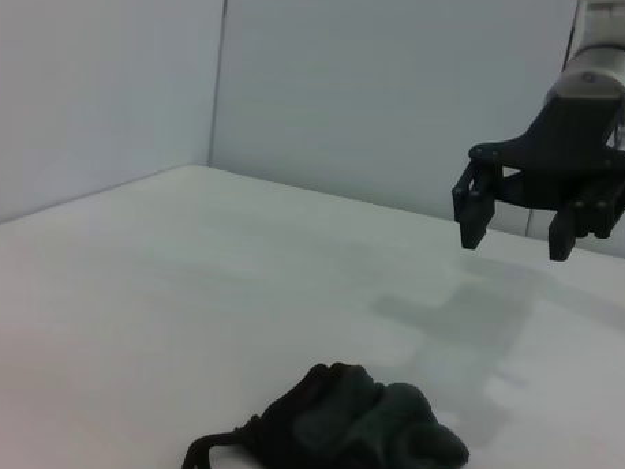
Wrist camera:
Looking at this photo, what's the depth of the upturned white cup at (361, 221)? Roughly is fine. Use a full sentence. I can't answer that: there isn't an upturned white cup in the photo.
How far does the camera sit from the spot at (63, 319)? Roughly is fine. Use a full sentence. From the lens, the spot at (63, 319) is about 545 millimeters away.
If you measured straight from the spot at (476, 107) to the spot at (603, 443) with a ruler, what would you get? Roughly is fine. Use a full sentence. The direct distance between the spot at (476, 107) and the spot at (603, 443) works out to 495 millimeters.
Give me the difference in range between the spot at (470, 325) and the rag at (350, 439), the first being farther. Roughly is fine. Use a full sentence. In this image, the spot at (470, 325) is behind the rag at (350, 439) by roughly 225 millimeters.
